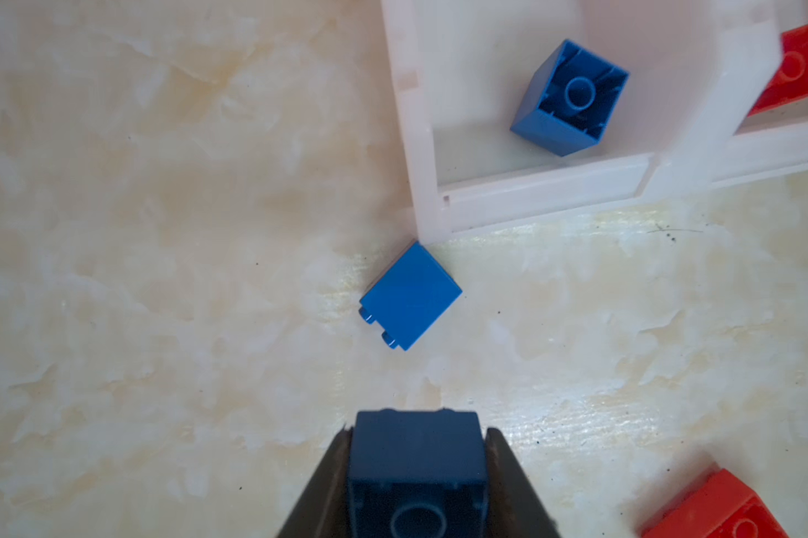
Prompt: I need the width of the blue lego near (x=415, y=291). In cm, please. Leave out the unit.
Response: 3.8

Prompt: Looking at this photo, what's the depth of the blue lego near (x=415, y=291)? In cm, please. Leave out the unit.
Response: 17.5

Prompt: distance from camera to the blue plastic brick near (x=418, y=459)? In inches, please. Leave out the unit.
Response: 3.0

